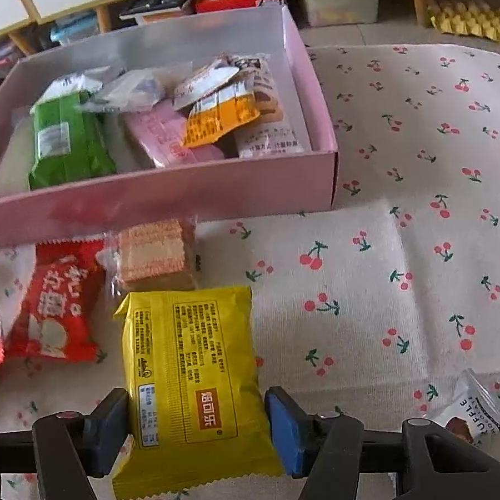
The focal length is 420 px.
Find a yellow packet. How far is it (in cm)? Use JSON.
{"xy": [198, 423], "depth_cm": 12.3}
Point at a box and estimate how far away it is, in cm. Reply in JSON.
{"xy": [279, 183], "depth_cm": 20.9}
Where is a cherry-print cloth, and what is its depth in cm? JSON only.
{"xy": [479, 238], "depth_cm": 19.4}
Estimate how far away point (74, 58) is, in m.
0.323
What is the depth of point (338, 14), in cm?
84.7
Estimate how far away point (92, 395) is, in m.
0.202
